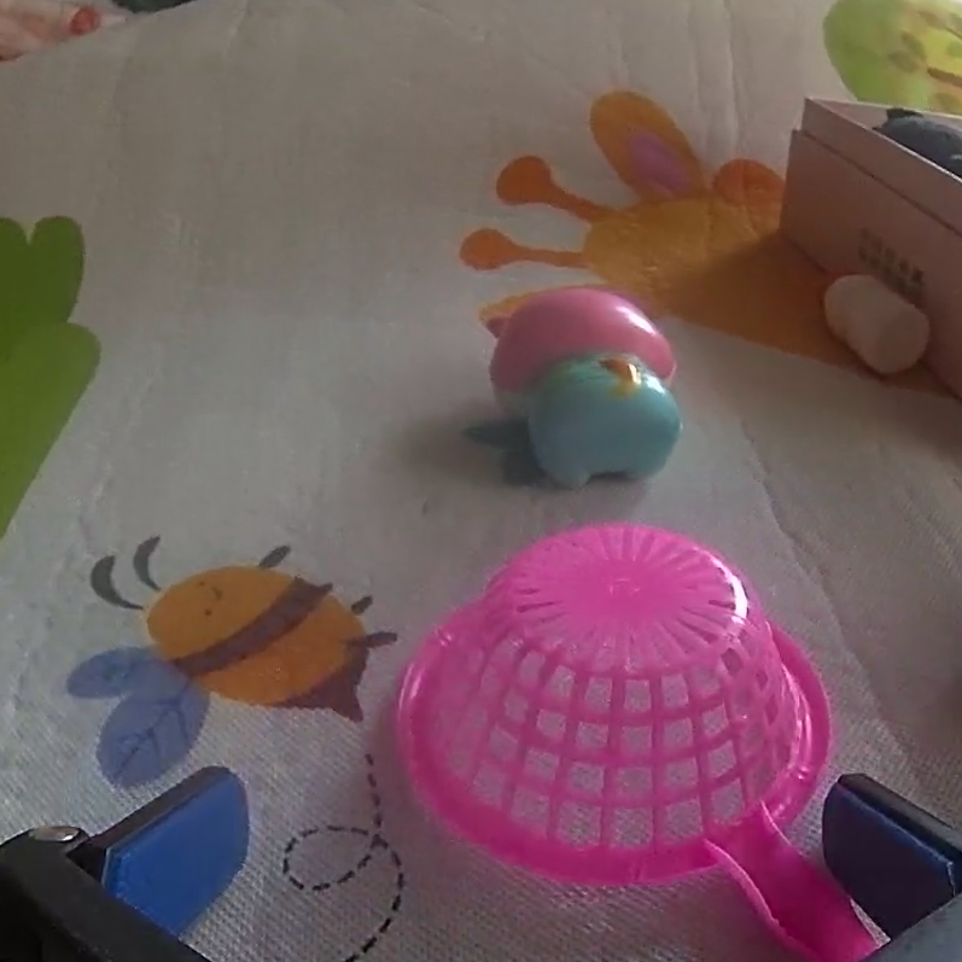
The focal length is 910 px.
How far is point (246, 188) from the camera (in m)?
0.345
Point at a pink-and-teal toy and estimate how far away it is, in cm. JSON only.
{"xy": [584, 394], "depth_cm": 21.8}
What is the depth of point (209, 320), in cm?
31.0
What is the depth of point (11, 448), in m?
0.246
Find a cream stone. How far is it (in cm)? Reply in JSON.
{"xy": [876, 324], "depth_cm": 28.1}
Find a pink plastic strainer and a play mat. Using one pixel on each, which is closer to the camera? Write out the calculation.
Pink plastic strainer: at (611, 695), depth: about 13.2 cm
Play mat: at (289, 249), depth: about 34.0 cm
Comparison: 13.2 < 34.0
Closer: pink plastic strainer
